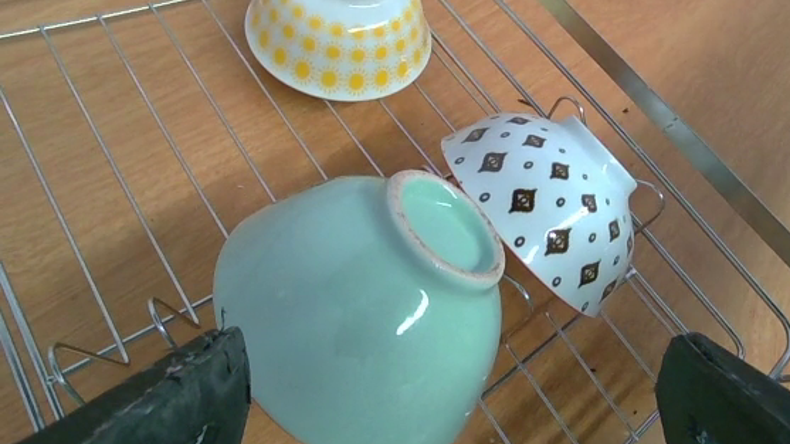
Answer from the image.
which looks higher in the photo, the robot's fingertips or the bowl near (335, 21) the bowl near (335, 21)
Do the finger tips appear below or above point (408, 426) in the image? above
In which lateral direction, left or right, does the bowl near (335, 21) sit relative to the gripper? left
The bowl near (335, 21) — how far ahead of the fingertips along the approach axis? 25.1 centimeters
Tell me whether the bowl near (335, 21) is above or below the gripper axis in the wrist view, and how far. up by 0.7 centimeters
